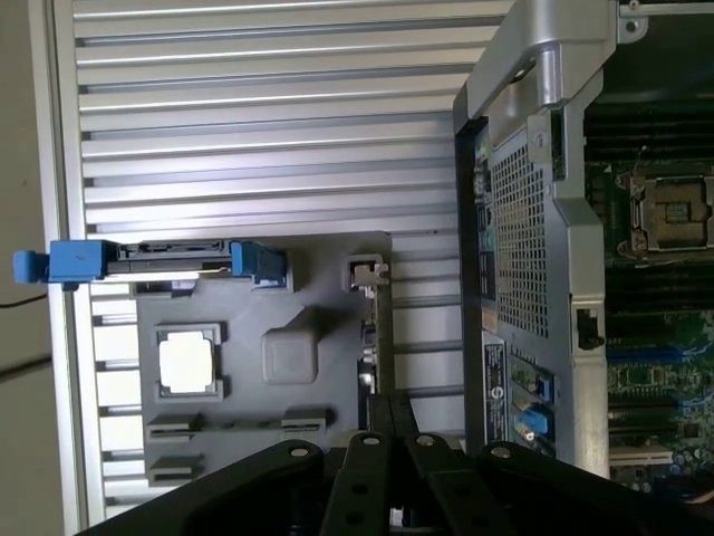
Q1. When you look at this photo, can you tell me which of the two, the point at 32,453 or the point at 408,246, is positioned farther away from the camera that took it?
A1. point at 32,453

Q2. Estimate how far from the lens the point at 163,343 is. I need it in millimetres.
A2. 357

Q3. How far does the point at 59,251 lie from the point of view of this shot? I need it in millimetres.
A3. 218

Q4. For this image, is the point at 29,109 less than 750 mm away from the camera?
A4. no

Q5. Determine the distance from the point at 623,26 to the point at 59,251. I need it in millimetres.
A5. 296

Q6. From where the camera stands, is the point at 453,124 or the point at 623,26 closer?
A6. point at 623,26

